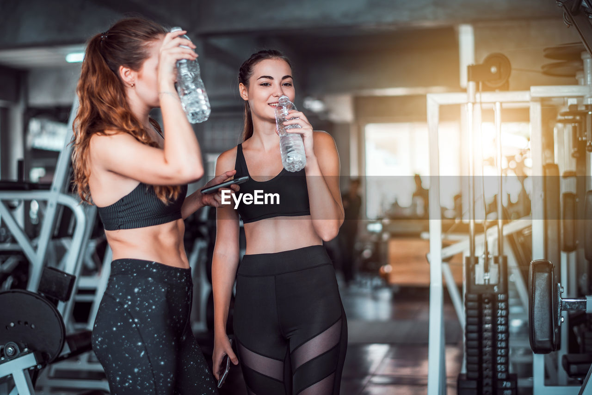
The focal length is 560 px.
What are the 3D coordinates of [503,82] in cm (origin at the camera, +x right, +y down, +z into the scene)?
(99, -55, 270)

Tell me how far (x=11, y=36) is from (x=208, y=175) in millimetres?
4596

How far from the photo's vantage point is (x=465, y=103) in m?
2.40

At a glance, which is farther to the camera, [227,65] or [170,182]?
[227,65]

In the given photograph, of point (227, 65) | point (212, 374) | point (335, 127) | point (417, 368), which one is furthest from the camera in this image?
point (335, 127)

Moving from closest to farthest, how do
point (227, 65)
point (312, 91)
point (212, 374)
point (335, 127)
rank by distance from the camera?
1. point (212, 374)
2. point (227, 65)
3. point (312, 91)
4. point (335, 127)

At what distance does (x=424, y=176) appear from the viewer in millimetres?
11820

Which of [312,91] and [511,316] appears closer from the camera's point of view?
[511,316]

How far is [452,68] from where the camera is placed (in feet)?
28.7

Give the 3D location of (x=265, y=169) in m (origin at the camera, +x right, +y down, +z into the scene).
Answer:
(-0.09, -0.08, 1.59)

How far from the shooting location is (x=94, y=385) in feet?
11.5

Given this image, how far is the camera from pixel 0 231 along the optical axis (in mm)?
5641

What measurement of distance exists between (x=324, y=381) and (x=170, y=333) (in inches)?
17.0

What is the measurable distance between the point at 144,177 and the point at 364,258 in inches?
285

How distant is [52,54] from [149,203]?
906 cm

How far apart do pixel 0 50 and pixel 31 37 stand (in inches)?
21.0

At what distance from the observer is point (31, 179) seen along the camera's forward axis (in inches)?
401

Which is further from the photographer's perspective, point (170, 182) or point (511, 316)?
point (511, 316)

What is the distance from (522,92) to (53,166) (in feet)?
35.4

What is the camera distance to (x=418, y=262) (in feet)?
24.1

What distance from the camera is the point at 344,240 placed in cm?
860

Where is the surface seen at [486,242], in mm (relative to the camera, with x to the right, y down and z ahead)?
(801, 189, 2371)

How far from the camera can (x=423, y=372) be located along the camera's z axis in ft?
12.6
